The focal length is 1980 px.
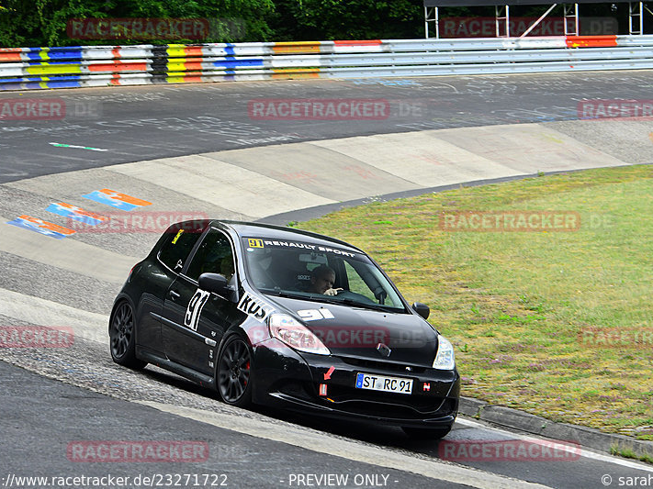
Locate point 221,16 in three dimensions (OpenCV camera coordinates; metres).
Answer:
(-3.99, -8.72, 75.59)

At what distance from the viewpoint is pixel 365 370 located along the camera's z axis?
49.0 ft

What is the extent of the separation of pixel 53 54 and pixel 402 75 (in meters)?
14.8

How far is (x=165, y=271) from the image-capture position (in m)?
18.6

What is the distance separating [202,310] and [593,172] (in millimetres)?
31117

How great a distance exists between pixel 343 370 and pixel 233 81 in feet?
159

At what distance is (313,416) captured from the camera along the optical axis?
14.9m

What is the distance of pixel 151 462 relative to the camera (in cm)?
1152

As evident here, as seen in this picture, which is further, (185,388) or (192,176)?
(192,176)

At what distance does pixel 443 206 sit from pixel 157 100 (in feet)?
61.2

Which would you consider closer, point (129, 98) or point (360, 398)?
point (360, 398)

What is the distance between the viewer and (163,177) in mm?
39146

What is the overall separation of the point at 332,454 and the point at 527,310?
1132 cm

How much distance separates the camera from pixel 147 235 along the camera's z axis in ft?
108

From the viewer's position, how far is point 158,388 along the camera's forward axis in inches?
630

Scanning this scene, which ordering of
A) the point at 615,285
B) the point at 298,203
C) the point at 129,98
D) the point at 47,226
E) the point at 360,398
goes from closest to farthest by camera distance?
1. the point at 360,398
2. the point at 615,285
3. the point at 47,226
4. the point at 298,203
5. the point at 129,98

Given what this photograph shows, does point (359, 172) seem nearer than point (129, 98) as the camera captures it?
Yes

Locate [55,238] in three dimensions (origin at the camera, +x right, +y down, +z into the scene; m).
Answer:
(-4.18, -0.10, 30.59)

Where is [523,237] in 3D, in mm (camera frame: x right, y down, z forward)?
(3272, -122, 32824)

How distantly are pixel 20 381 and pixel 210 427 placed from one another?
2.38 metres

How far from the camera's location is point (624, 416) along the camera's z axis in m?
16.5

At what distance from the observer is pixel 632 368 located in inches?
753

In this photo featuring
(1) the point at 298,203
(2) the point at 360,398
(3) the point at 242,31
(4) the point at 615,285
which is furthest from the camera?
(3) the point at 242,31
